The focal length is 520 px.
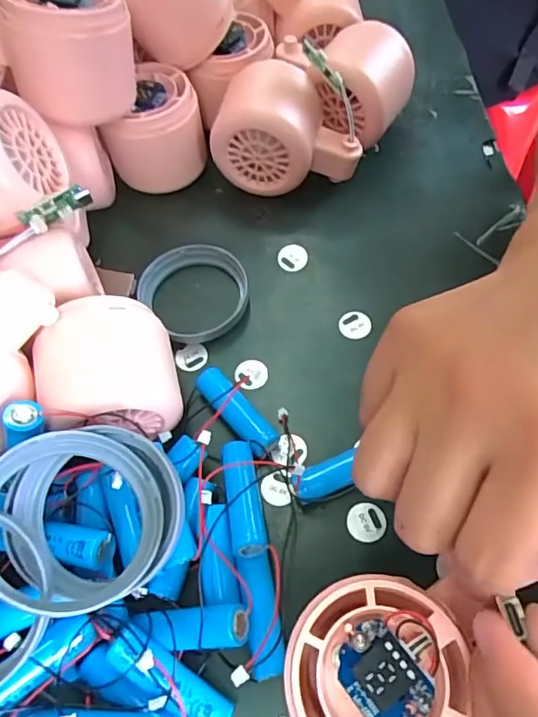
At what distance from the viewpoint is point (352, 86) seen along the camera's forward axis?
0.29m

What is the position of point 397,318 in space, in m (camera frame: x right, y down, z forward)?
(0.042, -0.013, 0.168)

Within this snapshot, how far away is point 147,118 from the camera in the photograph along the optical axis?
0.28 m

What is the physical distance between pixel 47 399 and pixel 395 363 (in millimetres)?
131

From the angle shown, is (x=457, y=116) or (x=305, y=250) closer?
(x=305, y=250)

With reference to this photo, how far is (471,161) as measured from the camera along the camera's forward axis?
32.5 centimetres

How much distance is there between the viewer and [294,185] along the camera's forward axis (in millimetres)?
308

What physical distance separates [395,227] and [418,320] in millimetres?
154

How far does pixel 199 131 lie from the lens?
31.3cm

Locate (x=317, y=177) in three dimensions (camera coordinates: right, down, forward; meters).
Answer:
(0.030, -0.109, 0.316)

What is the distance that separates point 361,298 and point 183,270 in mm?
101

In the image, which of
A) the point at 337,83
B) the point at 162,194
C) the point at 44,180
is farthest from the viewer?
the point at 162,194

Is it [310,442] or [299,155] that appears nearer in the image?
[310,442]

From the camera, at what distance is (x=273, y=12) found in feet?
1.09

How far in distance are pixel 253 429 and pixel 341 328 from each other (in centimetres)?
7.8

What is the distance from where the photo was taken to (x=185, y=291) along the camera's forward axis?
29.1 centimetres

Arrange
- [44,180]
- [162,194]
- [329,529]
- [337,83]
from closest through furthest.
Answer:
[329,529]
[44,180]
[337,83]
[162,194]

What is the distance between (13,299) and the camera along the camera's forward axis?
0.702ft

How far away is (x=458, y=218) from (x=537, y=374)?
0.639ft

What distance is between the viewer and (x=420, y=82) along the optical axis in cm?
36.3

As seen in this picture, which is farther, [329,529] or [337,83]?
[337,83]

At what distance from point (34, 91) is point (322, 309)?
17.5 centimetres

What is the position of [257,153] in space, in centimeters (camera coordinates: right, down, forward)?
(-0.6, -11.5, 29.4)
